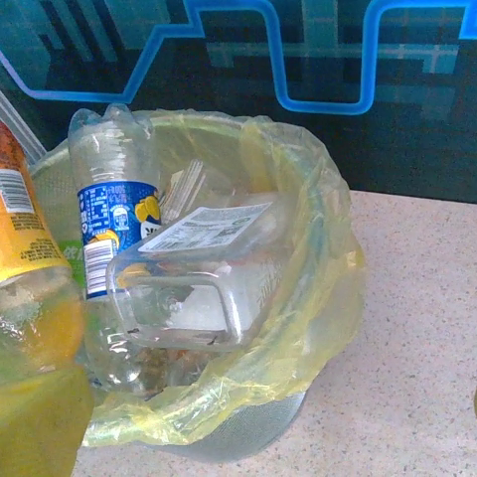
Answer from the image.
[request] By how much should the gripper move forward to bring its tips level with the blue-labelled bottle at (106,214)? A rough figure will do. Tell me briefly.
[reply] Roughly 0.18 meters.
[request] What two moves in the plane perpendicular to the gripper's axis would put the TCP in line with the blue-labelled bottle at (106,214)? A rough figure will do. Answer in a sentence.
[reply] The in-plane displacement from the gripper axis to the blue-labelled bottle at (106,214) amounts to 0.12 meters to the left and 0.03 meters down.
